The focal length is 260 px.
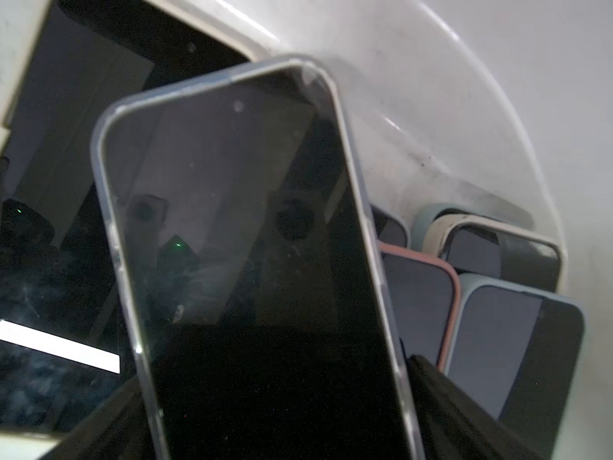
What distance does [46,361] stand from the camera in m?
0.084

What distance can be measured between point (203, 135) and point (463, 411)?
0.304 feet

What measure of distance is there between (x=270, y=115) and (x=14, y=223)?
0.301 feet

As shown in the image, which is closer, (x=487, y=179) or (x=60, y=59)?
(x=60, y=59)

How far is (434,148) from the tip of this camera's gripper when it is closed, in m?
0.120

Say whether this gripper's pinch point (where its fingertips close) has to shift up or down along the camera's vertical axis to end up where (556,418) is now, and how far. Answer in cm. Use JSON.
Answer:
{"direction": "down", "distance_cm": 4.0}

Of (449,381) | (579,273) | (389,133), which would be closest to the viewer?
(449,381)

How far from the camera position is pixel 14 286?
79 millimetres

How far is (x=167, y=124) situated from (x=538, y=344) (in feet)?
0.605

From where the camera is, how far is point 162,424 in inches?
2.59

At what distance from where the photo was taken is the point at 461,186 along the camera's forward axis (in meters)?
0.144

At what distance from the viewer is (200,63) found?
90 millimetres

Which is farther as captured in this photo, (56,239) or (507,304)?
(507,304)

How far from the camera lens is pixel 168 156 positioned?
6.7 cm

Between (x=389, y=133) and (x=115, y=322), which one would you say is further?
(x=389, y=133)

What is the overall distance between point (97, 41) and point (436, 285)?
5.96 inches

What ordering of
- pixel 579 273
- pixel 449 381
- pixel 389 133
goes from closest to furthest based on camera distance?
pixel 449 381 < pixel 389 133 < pixel 579 273

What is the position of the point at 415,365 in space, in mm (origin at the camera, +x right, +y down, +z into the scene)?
(33, 39, 83)

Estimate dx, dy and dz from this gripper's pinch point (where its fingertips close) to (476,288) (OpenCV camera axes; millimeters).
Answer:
(83, -25, 28)

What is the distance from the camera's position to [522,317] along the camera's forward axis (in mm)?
133

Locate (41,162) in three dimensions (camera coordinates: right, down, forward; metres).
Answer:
(-0.088, -0.021, 0.078)

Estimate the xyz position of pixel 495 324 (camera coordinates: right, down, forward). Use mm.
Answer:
(86, 41, 128)

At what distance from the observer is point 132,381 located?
3.04 inches

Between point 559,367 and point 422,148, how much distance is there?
0.125 meters

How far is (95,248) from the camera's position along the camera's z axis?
85 mm

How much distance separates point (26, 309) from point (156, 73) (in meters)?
0.088

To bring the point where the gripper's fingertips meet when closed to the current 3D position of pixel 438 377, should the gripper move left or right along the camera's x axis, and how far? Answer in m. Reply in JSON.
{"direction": "right", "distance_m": 0.045}
